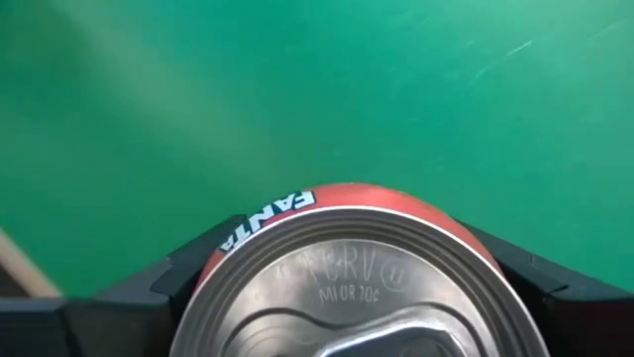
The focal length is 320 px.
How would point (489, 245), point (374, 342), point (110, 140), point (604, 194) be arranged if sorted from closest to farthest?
point (374, 342) → point (489, 245) → point (604, 194) → point (110, 140)

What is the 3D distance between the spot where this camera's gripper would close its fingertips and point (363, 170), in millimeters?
73

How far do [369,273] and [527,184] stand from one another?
0.467ft

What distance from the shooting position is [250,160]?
18.4cm

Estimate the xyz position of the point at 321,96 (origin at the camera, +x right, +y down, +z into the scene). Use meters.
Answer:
(0.003, -0.047, 0.185)

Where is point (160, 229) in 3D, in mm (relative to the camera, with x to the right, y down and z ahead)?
(-89, 29, 184)

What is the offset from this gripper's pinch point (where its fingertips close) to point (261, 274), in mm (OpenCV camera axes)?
(-22, 1, -43)

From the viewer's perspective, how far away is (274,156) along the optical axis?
18.3cm

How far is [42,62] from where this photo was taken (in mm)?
208

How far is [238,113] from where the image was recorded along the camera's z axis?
0.620 feet

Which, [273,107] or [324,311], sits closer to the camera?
[324,311]

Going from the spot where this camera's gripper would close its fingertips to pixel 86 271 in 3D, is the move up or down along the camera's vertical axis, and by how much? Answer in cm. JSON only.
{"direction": "down", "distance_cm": 3.5}

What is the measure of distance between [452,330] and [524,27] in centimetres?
18.5

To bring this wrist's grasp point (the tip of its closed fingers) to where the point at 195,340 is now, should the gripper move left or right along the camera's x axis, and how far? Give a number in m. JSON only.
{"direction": "left", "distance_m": 0.035}

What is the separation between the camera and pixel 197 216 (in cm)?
18.3

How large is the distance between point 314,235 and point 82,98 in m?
0.209

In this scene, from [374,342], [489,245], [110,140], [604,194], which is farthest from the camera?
[110,140]

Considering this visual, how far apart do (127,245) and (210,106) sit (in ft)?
0.309

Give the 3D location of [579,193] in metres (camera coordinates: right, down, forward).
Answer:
(0.134, 0.007, 0.163)

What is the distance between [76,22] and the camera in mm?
209

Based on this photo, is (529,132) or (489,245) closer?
(489,245)

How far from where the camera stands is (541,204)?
164 millimetres

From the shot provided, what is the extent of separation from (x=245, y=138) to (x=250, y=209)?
0.041 meters

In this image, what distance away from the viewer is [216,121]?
0.621 ft

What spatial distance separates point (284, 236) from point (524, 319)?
5.0 cm

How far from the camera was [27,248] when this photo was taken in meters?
0.192

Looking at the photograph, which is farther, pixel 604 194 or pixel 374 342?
pixel 604 194
